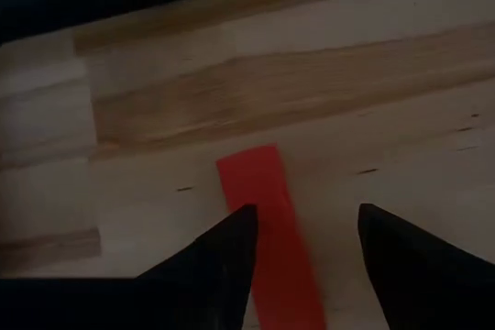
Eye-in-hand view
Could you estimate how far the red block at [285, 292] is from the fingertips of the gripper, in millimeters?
around 39 millimeters
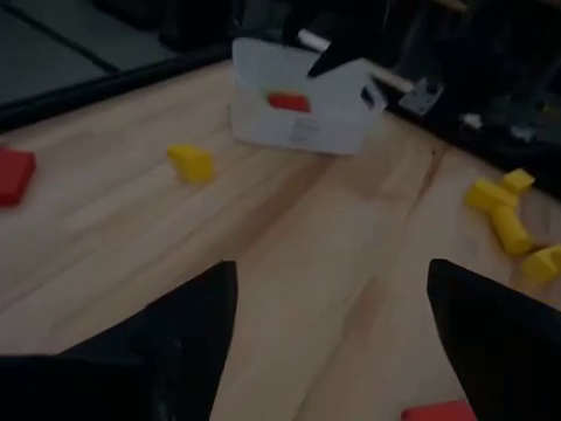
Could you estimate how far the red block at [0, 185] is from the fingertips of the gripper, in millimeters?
around 340 millimeters
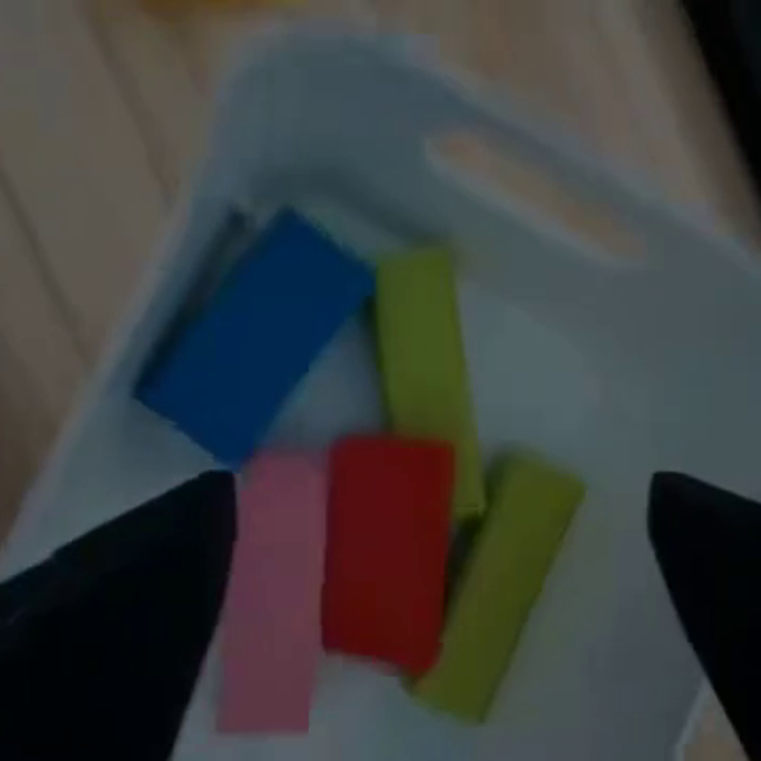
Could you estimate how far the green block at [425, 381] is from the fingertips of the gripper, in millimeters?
around 86 millimeters
